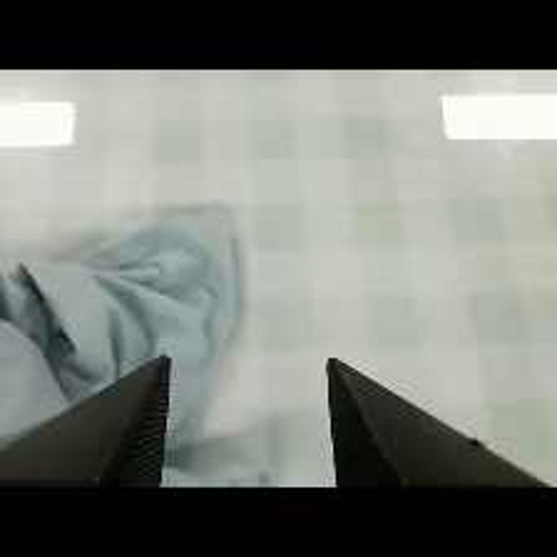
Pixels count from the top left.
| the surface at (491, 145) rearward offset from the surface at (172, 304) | 2.7 inches |
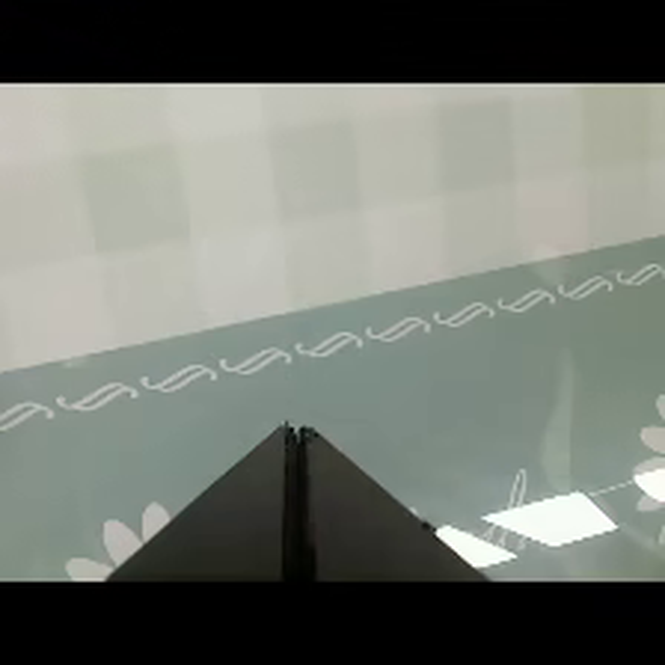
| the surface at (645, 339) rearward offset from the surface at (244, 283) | 2.9 inches |
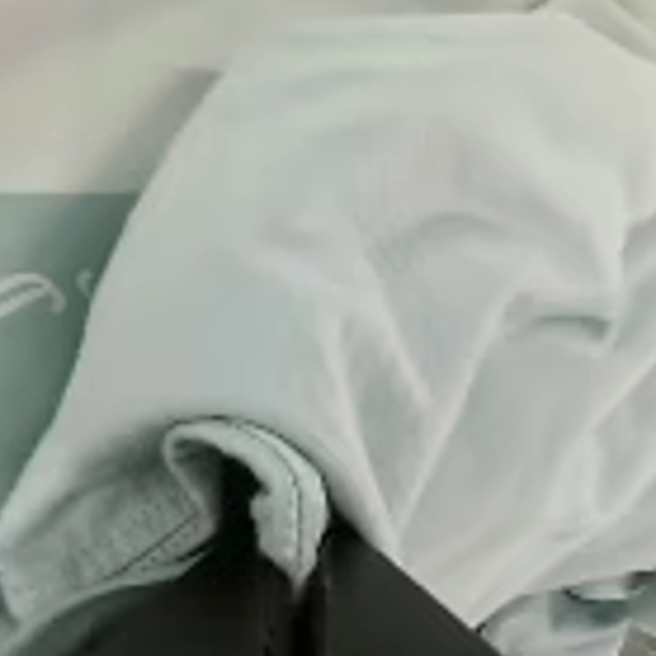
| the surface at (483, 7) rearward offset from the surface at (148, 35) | 2.9 inches |
